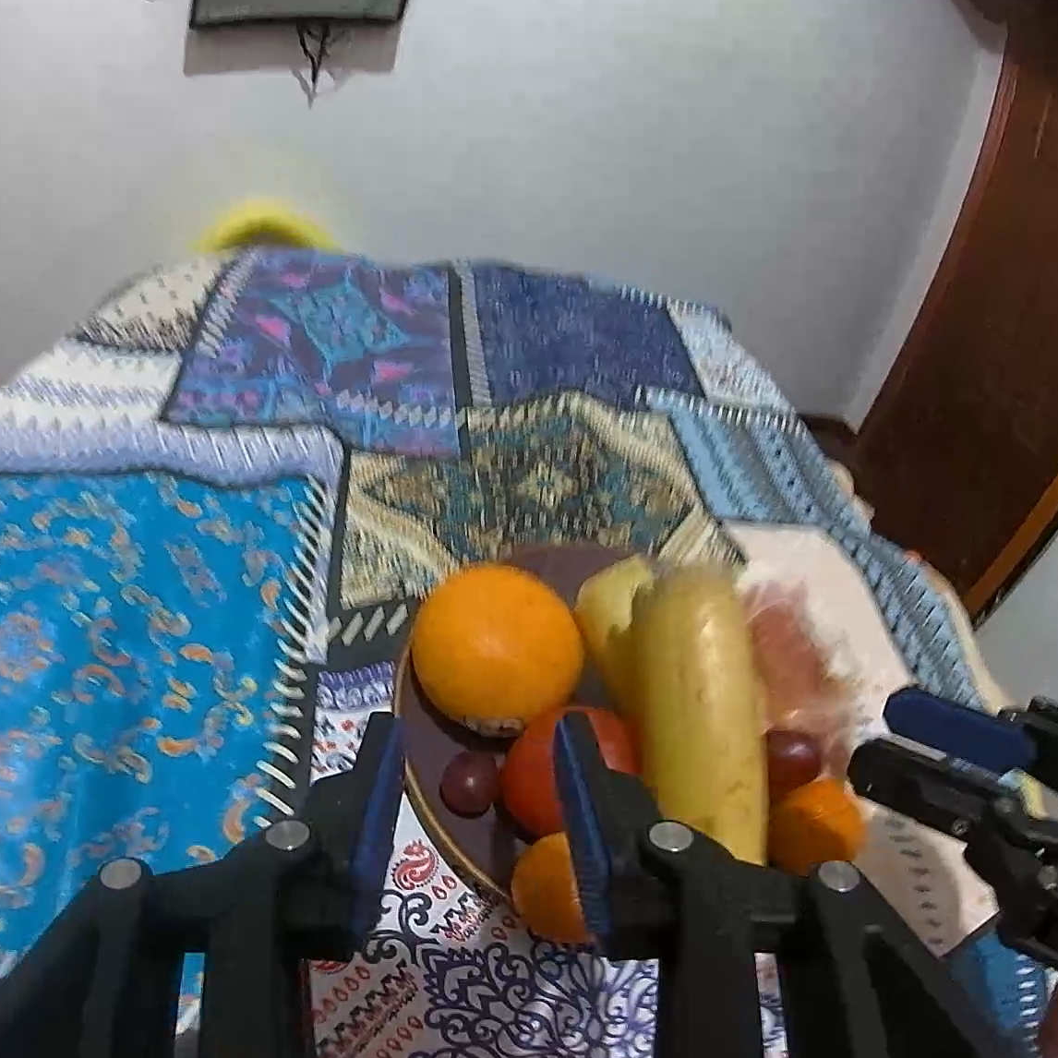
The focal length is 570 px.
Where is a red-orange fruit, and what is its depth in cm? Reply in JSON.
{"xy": [537, 775], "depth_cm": 16.3}
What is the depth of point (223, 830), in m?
0.163
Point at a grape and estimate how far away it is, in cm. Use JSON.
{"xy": [473, 784], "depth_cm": 17.6}
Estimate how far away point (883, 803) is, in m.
0.117
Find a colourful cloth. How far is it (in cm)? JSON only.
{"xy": [66, 636], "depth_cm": 17.8}
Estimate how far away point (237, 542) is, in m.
0.253
